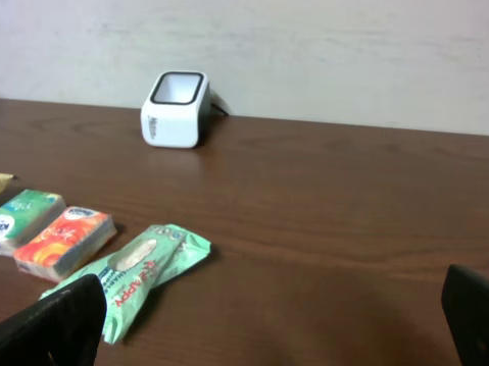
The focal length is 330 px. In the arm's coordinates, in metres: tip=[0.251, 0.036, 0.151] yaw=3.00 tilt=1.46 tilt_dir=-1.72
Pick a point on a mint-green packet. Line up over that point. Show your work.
Mint-green packet: pixel (166, 249)
Spot straight below the gripper: below the image
Error right in the image: about -0.090 m
Error up in the image: about 0.156 m
Image right, in the arm's axes = (cos(yaw), sin(yaw)) = (cos(3.00), sin(3.00)) = (-0.990, 0.141)
Image up, in the arm's axes = (-sin(yaw), cos(yaw)) = (-0.141, -0.990)
Move = error right * image right + error up * image up = -0.090 * (-0.990, 0.141) + 0.156 * (-0.141, -0.990) = (0.067, -0.167) m
New position = tip + move = (0.251, 0.036) + (0.067, -0.167) = (0.318, -0.131) m
Length of the move = sqrt(0.067^2 + (-0.167)^2) = 0.180 m
Lined up before moving (within 0.02 m)? 0.180 >= 0.02, so no
